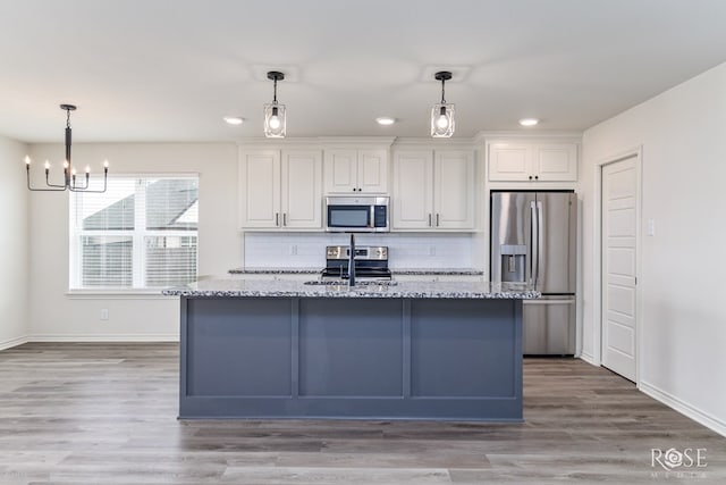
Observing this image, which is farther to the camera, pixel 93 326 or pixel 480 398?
pixel 93 326

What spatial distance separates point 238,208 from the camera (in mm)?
5266

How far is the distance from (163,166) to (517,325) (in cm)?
438

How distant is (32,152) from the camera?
5.42m

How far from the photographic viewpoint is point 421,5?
2230 mm

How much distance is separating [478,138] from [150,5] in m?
3.63

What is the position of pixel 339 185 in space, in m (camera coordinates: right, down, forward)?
(-0.26, -0.64, 5.16)

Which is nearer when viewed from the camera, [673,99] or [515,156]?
[673,99]

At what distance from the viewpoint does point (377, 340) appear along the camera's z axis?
3.09m

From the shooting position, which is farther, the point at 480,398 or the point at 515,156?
the point at 515,156

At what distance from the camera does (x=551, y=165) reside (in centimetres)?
487

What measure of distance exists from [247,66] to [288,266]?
111 inches

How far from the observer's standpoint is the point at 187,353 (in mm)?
3092

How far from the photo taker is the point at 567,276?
476cm

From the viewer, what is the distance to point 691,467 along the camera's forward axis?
2482 millimetres

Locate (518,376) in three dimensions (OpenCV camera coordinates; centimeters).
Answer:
(104, 89, 307)

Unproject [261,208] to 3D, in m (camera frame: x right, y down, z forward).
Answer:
(-1.14, -0.38, 5.19)

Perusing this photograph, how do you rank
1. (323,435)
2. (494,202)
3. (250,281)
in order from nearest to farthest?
1. (323,435)
2. (250,281)
3. (494,202)

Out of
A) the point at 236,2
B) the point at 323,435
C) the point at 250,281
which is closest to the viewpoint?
the point at 236,2

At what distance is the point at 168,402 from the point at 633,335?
382 cm

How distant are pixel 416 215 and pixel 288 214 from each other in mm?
1448

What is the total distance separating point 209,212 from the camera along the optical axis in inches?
214

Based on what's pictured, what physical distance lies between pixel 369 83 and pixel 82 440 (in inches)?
118
